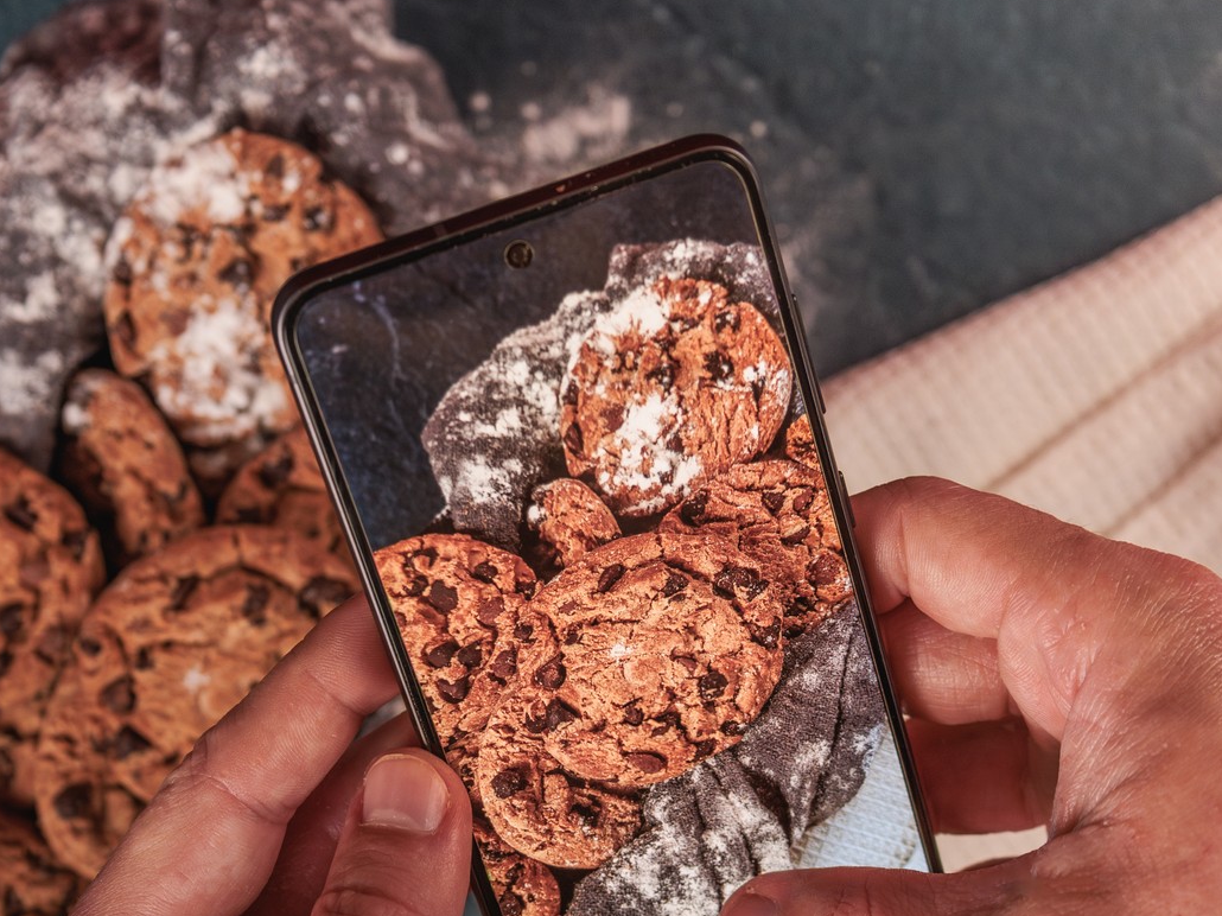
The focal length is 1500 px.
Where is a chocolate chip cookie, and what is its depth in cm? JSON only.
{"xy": [220, 286], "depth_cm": 31.4}
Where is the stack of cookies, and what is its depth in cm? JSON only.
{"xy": [74, 568], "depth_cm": 32.1}
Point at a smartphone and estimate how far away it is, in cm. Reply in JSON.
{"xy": [616, 589], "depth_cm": 24.3}
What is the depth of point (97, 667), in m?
0.311
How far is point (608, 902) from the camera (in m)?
0.250
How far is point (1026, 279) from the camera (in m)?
0.366
